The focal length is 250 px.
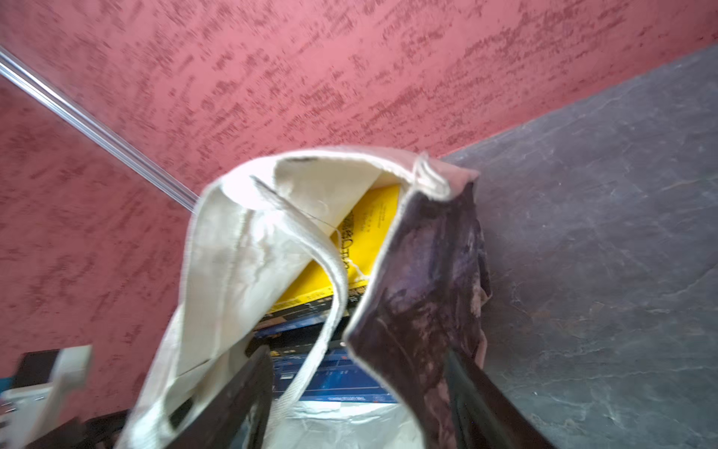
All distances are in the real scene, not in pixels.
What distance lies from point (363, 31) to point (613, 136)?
14.05 inches

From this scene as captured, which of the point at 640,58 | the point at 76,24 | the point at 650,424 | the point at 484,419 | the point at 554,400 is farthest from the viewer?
the point at 76,24

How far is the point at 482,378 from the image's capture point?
0.076m

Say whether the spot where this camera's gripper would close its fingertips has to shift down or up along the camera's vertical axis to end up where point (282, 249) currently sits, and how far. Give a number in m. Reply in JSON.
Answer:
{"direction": "up", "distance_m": 0.030}

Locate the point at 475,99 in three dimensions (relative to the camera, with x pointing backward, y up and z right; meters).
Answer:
(-0.419, 0.188, 0.201)

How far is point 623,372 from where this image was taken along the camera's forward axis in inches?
7.69

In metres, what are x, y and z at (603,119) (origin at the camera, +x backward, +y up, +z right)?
(-0.333, 0.124, 0.329)

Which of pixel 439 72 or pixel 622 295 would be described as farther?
pixel 439 72

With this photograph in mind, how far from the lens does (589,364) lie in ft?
0.683

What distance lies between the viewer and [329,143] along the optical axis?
0.538 m

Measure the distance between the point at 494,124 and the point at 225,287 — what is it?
18.72 inches

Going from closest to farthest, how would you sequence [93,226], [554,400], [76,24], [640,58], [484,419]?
[484,419]
[554,400]
[640,58]
[76,24]
[93,226]

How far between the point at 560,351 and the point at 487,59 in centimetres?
36.7

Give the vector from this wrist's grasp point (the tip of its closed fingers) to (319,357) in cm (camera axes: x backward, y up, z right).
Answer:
(-12.6, -6.2, -3.1)

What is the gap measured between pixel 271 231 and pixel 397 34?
0.351 m

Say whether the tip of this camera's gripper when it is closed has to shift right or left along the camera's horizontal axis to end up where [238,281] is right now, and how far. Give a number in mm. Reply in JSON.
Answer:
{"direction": "left", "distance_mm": 87}

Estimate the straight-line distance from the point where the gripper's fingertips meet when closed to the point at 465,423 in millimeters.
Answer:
39

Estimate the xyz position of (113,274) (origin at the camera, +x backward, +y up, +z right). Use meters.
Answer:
(-0.599, -0.121, -0.576)

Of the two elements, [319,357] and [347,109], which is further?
[347,109]

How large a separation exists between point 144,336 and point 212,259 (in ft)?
2.177

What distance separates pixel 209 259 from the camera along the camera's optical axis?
0.547 feet

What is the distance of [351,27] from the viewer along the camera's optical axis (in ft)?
1.240

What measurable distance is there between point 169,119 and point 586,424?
797 mm

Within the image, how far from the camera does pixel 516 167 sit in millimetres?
371

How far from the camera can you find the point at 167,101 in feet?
1.764

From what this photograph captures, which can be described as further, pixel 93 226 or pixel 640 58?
pixel 93 226

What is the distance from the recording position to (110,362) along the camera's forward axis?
0.562 m
